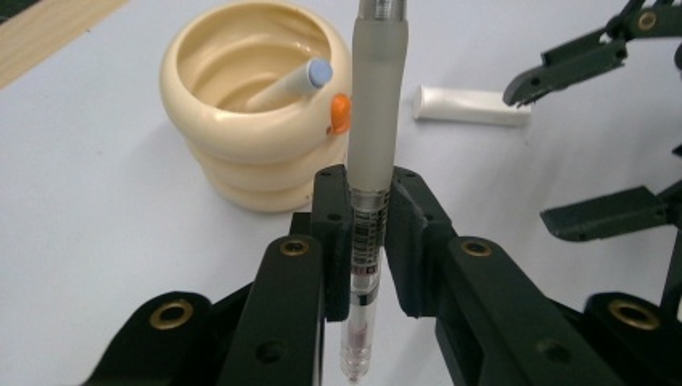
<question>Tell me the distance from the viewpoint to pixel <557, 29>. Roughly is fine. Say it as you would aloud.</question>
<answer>Three hundred thirty-eight millimetres</answer>
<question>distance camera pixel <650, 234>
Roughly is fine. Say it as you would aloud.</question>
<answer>Two hundred fifty-four millimetres</answer>
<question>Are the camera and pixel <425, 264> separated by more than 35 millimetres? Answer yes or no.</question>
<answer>Yes</answer>
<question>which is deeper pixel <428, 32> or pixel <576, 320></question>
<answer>Pixel <428, 32></answer>
